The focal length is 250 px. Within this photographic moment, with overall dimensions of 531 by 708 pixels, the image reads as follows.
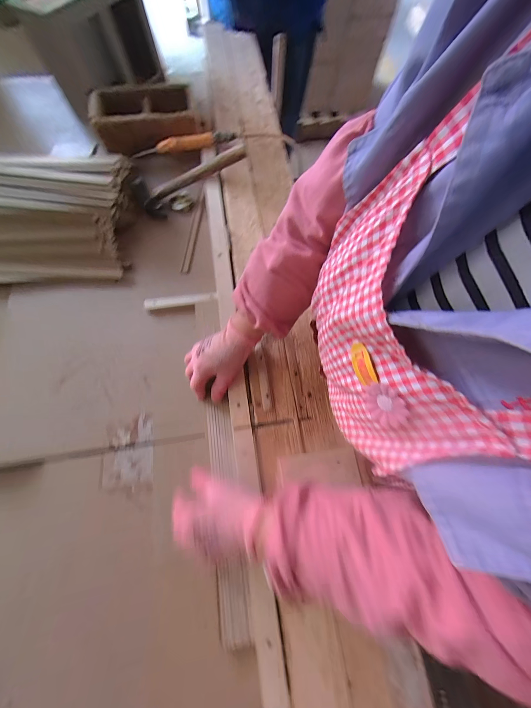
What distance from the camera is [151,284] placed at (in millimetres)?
524

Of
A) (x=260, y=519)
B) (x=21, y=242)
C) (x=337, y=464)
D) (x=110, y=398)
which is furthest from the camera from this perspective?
(x=21, y=242)

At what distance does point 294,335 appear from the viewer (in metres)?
0.48

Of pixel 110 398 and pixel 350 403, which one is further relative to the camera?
pixel 110 398

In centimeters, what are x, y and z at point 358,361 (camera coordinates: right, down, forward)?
(8.1, 0.7, 22.0)

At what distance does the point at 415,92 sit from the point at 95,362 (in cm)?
55.6

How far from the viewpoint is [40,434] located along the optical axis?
1.413 ft

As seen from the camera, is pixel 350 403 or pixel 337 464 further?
pixel 337 464

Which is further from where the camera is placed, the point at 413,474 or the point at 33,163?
the point at 33,163

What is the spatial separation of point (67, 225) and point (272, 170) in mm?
474

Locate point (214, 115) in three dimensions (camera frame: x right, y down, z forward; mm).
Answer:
(-144, -668, 701)

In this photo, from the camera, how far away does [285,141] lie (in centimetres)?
67.5

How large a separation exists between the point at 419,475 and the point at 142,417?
16.63 inches

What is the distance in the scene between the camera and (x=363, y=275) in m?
0.20

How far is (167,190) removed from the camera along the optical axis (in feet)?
1.91

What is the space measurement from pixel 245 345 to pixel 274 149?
57.8cm

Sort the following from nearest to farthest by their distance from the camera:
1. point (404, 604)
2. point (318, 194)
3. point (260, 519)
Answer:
point (404, 604) → point (318, 194) → point (260, 519)

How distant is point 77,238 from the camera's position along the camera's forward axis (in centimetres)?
51.3

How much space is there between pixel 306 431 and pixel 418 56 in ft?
1.37

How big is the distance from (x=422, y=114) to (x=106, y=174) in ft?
1.94

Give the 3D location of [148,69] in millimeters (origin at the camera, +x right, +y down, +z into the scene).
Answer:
(-331, -808, 709)

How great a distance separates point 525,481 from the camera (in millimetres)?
140

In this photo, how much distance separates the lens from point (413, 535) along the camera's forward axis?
0.740ft
